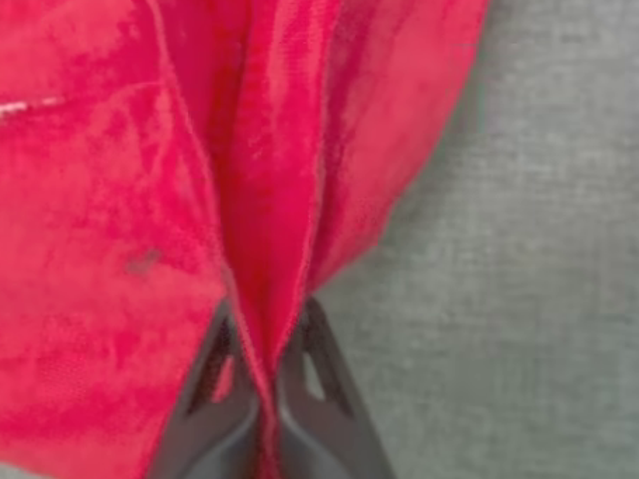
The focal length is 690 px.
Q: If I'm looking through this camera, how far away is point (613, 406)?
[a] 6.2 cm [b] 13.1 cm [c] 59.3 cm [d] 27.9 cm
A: b
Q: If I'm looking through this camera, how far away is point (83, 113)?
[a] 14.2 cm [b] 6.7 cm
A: a
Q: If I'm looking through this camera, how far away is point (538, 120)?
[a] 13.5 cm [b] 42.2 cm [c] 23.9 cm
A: a
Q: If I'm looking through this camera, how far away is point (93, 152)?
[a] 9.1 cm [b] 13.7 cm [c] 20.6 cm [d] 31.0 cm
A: b
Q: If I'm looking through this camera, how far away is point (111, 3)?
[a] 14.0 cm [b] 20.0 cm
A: a
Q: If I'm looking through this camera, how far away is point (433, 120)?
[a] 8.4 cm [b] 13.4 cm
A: b
